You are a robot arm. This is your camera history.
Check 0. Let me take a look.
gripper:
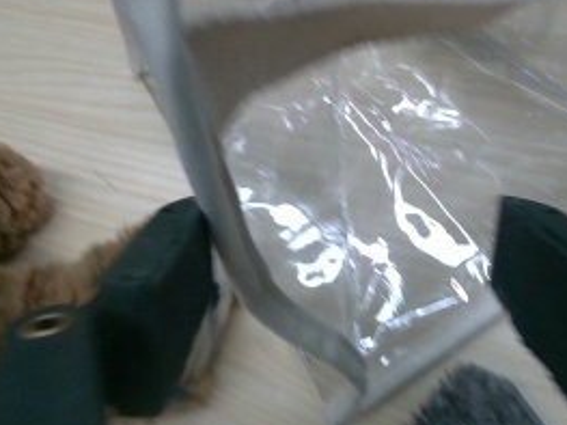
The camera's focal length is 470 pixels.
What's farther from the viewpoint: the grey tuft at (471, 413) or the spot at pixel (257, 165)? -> The spot at pixel (257, 165), by depth.
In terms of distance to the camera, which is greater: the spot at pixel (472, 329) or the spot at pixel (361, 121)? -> The spot at pixel (361, 121), I'd say.
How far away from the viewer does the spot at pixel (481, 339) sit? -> Maybe 7.7 inches.
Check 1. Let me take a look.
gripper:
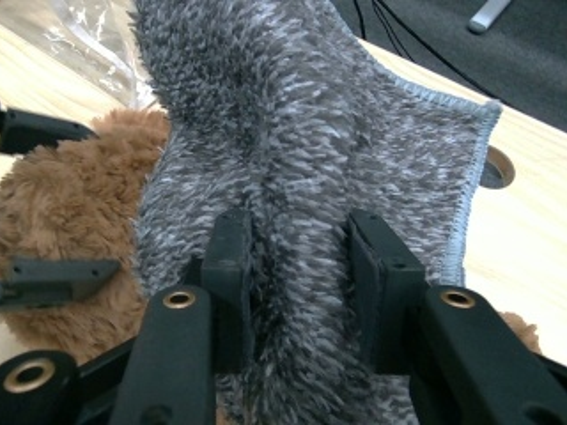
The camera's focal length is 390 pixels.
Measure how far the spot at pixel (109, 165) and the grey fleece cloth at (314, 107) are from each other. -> That's roughly 6.1 inches.
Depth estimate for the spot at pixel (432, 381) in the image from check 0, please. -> Approximately 7.5 inches.
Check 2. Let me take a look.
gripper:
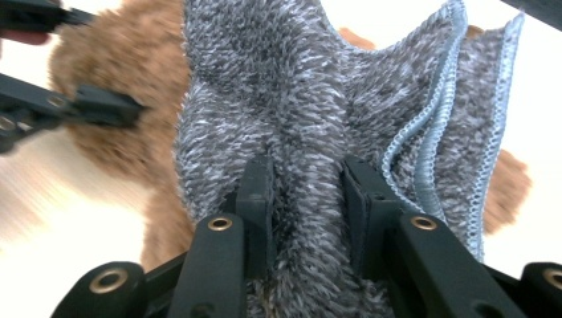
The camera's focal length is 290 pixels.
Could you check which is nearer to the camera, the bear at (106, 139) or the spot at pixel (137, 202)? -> That would be the bear at (106, 139).
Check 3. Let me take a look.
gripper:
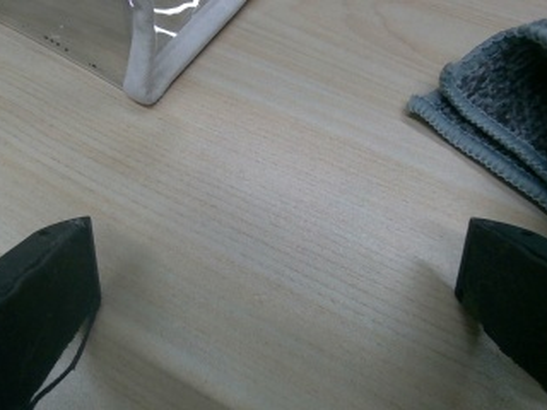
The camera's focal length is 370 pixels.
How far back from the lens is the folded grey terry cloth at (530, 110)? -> Maybe 4.6 inches.
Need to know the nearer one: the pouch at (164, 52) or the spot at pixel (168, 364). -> Closer: the spot at pixel (168, 364)
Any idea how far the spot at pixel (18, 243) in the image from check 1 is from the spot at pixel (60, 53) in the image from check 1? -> Around 10.5 inches.
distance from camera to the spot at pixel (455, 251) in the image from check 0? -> 8.5 inches from the camera.
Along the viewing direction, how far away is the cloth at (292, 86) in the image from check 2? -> Estimated at 3.9 inches.
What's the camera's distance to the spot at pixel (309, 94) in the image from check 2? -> Close to 3.8 inches.
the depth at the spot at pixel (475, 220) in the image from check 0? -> 8.8 inches.
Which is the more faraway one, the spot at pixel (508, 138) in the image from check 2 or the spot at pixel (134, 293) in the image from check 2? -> The spot at pixel (508, 138) in the image from check 2 sits farther back.
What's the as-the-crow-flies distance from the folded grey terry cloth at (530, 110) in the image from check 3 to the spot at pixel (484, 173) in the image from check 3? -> Close to 0.9 inches.
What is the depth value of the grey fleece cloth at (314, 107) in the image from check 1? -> 3.5 inches.
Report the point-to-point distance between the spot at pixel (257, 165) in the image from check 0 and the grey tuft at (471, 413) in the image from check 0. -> About 6.3 inches.
